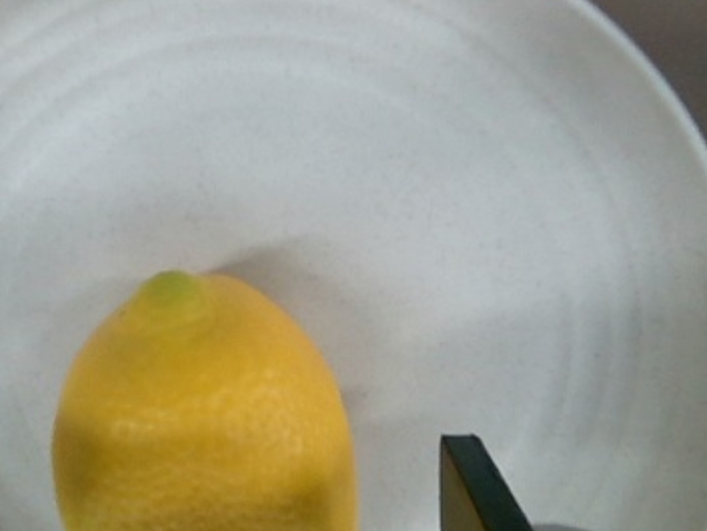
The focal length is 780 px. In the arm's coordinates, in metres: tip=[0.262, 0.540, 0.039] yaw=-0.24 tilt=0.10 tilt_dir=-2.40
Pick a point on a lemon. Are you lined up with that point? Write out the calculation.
Lemon: pixel (203, 437)
Spot straight below the gripper: (212, 451)
Offset right in the image ≈ 0.000 m
Offset up in the image ≈ 0.013 m
Image right, in the arm's axes = (cos(yaw), sin(yaw)) = (cos(-0.24), sin(-0.24)) = (0.971, -0.238)
Image up, in the arm's axes = (-sin(yaw), cos(yaw)) = (0.238, 0.971)
Move = offset right · image right + offset up · image up = 0.000 · (0.971, -0.238) + 0.013 · (0.238, 0.971) = (0.003, 0.013) m
Target = tip + move = (0.262, 0.540) + (0.003, 0.013) = (0.265, 0.553) m
Length of the move = √(0.003² + 0.013²) = 0.013 m
Lined up (within 0.02 m)? 0.013 < 0.02, so yes
